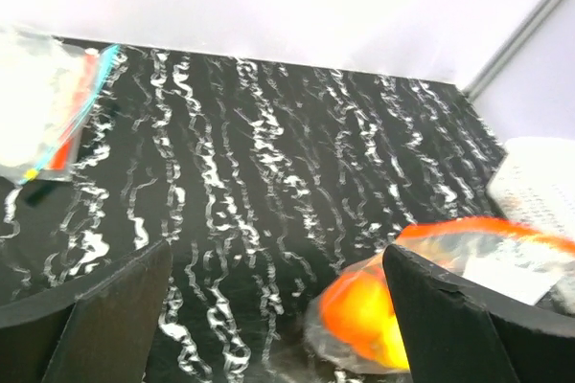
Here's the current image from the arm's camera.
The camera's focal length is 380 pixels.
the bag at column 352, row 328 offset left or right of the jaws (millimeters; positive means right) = 72
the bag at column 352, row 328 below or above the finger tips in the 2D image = below
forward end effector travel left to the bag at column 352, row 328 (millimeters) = 65
